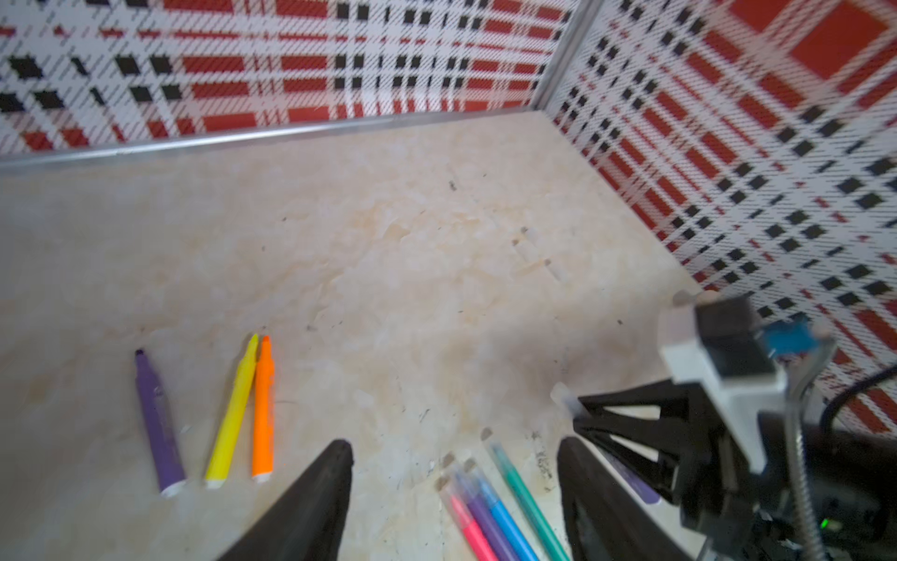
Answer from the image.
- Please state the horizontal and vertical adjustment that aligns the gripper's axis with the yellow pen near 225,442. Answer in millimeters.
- 191mm left, 147mm down
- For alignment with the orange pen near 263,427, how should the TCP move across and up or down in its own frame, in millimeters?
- 167mm left, 147mm down
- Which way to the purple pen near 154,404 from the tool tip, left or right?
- Left
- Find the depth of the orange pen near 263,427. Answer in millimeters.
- 276mm
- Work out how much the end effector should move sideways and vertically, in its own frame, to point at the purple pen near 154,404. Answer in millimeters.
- 249mm left, 118mm down
